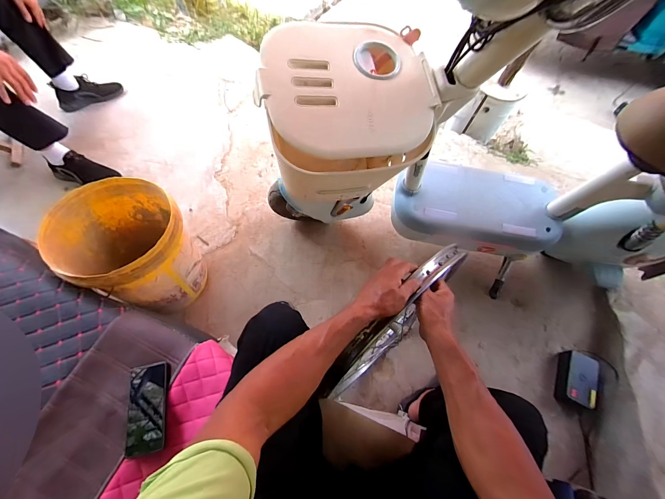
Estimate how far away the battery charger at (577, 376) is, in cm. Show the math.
Endpoints: (576, 350), (576, 405)
Actual size ≈ 18.3 cm
Size in pixels = 405 - 350 = 55 px
Focal length ≈ 290 px
Depth = focal length × actual size / size in pixels = 290 × 18.3 / 55 = 96.5 cm
